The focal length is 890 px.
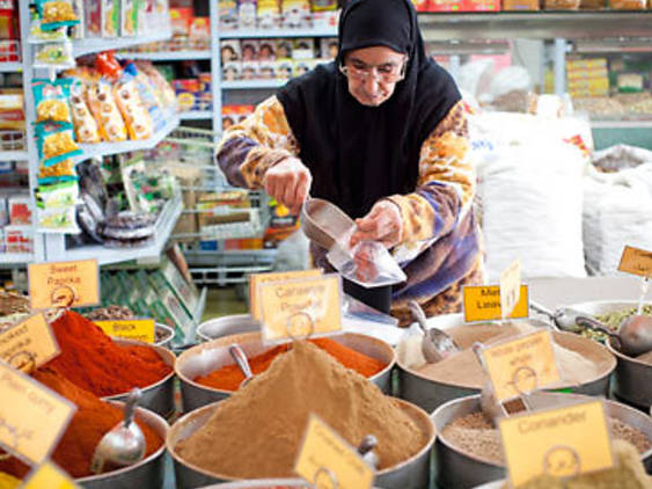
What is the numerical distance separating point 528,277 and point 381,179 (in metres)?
1.23

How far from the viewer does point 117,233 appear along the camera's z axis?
3185 millimetres

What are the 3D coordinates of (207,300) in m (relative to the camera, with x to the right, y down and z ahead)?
(-0.64, 0.31, 4.86)

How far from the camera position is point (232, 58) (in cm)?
492

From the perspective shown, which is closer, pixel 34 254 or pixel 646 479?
pixel 646 479

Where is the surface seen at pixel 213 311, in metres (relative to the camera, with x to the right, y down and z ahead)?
(-0.58, 0.35, 4.62)

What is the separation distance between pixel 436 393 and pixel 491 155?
2083 mm

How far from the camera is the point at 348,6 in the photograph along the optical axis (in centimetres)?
183

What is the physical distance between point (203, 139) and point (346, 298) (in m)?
3.15

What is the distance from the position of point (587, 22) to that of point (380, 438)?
10.5 ft

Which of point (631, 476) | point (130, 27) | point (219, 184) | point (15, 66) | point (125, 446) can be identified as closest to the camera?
point (631, 476)

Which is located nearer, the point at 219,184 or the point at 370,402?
the point at 370,402

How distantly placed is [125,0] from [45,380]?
7.97ft

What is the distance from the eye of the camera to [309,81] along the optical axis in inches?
77.5

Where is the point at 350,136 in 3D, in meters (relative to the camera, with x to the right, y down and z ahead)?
(0.05, -0.24, 1.96)

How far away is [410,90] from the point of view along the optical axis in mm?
1864

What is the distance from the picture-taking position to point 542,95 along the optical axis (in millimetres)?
3859

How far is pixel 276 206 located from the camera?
16.4 feet

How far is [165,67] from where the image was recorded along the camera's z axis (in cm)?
502

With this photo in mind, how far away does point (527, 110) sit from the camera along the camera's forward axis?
3.85m

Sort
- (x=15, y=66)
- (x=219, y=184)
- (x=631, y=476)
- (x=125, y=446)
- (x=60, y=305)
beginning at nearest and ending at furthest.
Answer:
(x=631, y=476) < (x=125, y=446) < (x=60, y=305) < (x=15, y=66) < (x=219, y=184)

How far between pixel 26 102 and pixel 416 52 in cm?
149

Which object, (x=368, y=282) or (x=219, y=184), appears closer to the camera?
(x=368, y=282)
